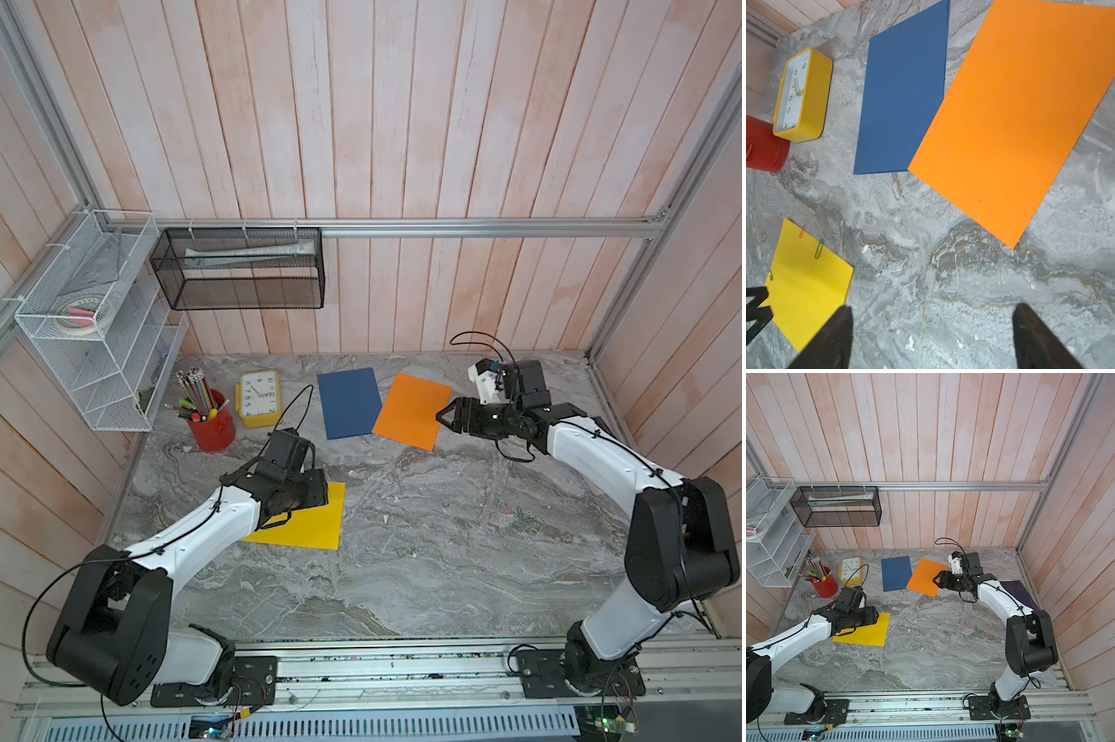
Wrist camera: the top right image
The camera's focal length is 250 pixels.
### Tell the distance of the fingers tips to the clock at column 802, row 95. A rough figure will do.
17 inches

